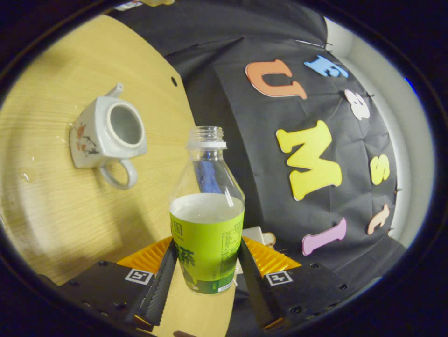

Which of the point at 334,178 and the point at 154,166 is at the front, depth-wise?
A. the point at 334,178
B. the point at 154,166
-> B
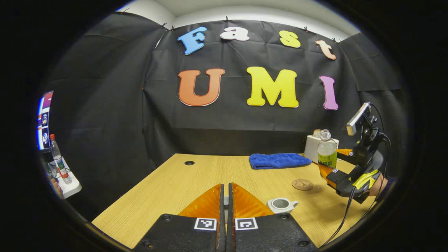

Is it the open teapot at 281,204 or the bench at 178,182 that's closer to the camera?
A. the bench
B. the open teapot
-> B
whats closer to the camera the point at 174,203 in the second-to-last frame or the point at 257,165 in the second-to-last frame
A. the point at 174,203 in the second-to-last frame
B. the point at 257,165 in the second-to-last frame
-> A
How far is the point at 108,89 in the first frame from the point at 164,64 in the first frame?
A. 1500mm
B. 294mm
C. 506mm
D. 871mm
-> C
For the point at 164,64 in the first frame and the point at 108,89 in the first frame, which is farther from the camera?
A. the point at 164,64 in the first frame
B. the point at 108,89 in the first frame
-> A
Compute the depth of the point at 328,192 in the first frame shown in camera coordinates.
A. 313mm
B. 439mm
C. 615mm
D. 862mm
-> C
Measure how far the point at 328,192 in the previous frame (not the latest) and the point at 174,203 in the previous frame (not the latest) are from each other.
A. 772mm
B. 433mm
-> A
